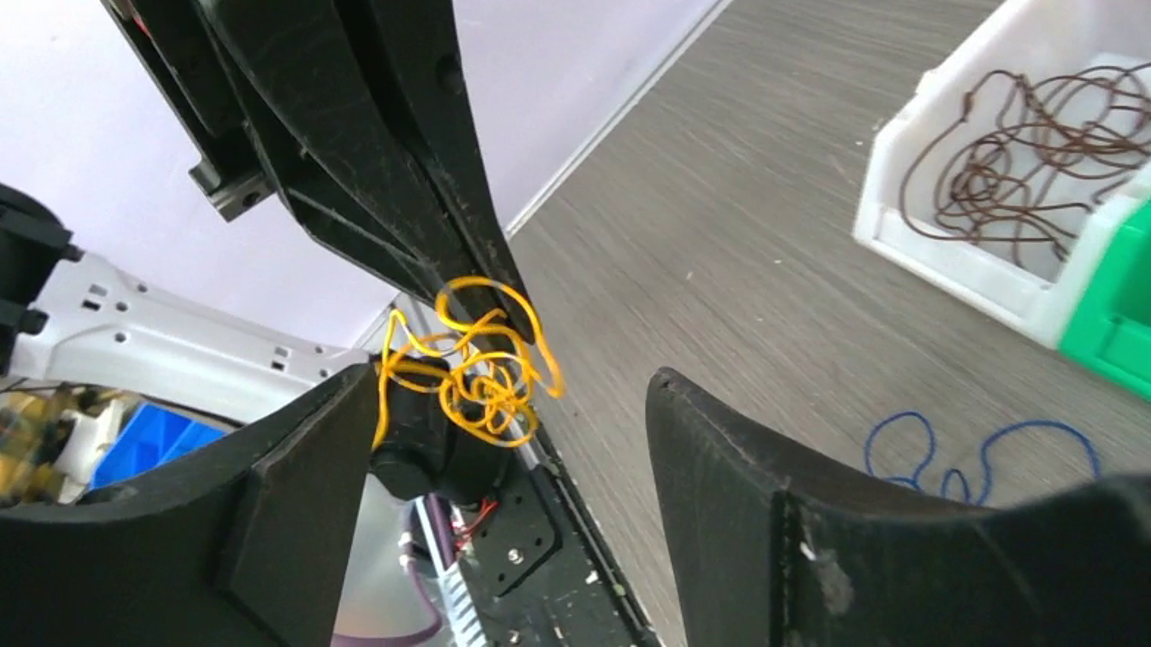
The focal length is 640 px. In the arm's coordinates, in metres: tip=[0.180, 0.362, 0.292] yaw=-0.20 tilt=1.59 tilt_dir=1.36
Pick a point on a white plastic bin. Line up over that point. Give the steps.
White plastic bin: pixel (1070, 25)
Where the gripper would land: (874, 623)
Offset right in the picture ≈ 0.211 m
Offset up in the picture ≈ 0.252 m
Picture right, in the arm's axes = (cos(yaw), sin(yaw)) = (cos(-0.20), sin(-0.20)) = (0.980, -0.199)
Picture up, in the arm's axes = (-sin(yaw), cos(yaw)) = (0.199, 0.980)
Move = offset right × picture right + offset up × picture up = 0.211 × (0.980, -0.199) + 0.252 × (0.199, 0.980) = (0.257, 0.205) m
Target = tip + move = (0.180, 0.362) + (0.257, 0.205) = (0.437, 0.567) m
Length of the move = √(0.257² + 0.205²) = 0.329 m
Already lined up (within 0.02 m)? 0.329 ≥ 0.02, so no
